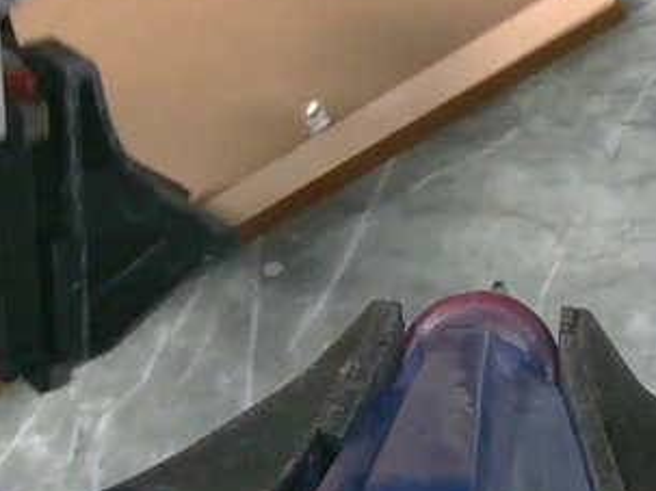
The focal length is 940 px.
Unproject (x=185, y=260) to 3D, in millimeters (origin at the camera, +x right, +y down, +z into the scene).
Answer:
(-47, 5, 339)

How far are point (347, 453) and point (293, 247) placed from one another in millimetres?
285

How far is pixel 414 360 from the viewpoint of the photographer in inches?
4.73

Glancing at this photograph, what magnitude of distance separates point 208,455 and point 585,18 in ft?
0.830

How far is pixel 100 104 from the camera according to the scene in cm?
26.5

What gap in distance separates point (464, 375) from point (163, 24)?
32.4 centimetres

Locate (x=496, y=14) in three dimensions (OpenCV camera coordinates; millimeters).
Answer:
(61, -83, 331)

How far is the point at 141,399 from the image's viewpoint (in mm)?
400

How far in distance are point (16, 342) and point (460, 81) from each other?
0.535 feet

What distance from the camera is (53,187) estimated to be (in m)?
0.271

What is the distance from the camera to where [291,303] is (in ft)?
1.216

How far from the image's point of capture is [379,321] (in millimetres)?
133

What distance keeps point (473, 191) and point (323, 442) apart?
255 mm

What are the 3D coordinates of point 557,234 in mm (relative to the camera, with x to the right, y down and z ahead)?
(80, -4, 320)

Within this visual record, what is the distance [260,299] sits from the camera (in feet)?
1.239

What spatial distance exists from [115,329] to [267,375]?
69 millimetres

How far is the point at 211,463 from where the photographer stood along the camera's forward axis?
0.290 ft

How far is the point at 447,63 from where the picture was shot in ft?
1.095
